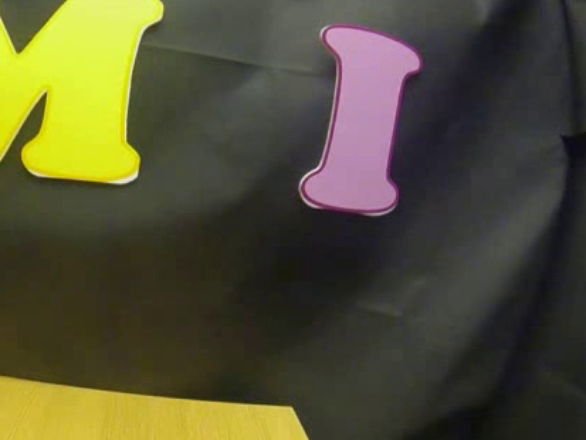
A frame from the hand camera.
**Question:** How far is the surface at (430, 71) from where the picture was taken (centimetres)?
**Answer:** about 65.9 centimetres

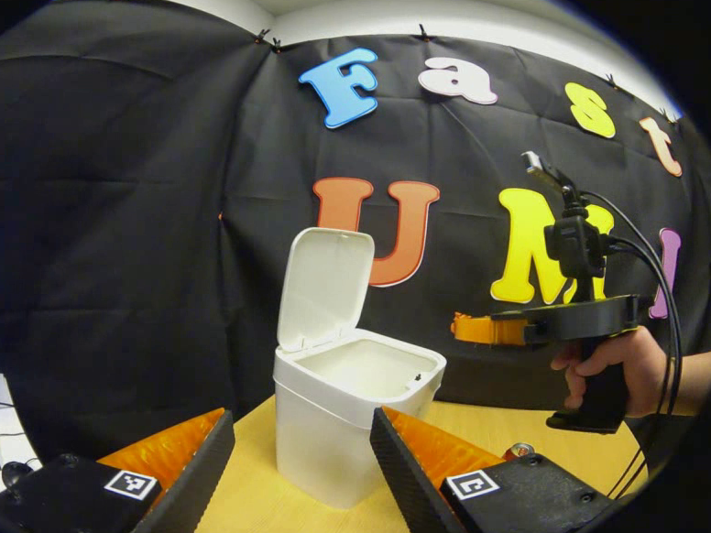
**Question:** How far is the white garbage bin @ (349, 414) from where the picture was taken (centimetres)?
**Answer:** about 27.6 centimetres

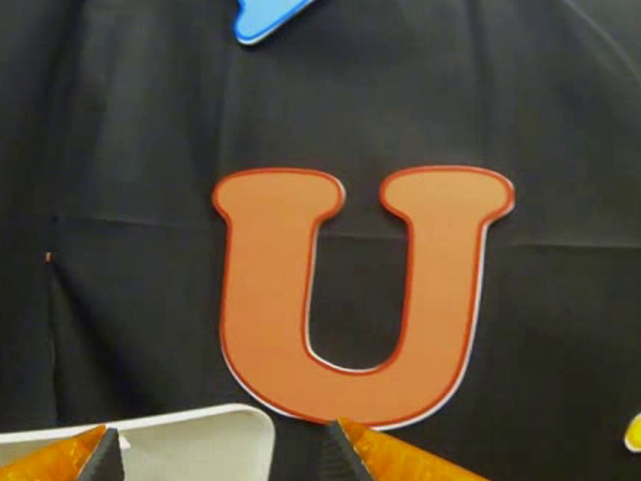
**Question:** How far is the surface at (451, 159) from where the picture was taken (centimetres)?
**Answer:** about 41.8 centimetres

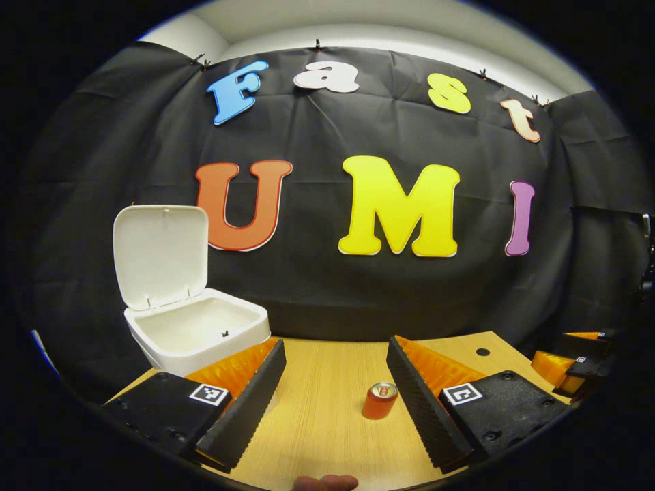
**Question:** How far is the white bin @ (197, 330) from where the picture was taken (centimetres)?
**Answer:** about 36.1 centimetres

